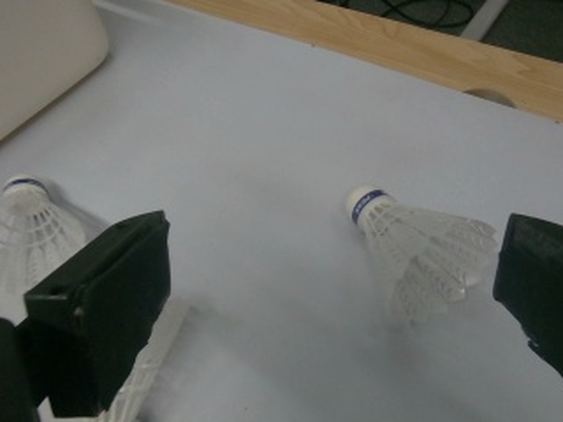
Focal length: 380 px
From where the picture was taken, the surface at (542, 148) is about 25.5 cm away.
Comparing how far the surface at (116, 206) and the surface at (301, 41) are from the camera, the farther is the surface at (301, 41).
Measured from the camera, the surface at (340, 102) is 29.9 cm away.
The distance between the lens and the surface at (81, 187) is 27.8 cm.
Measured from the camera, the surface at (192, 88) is 32.5 cm away.
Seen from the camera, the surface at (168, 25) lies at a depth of 38.2 cm.
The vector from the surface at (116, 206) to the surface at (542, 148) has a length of 29.4 cm.
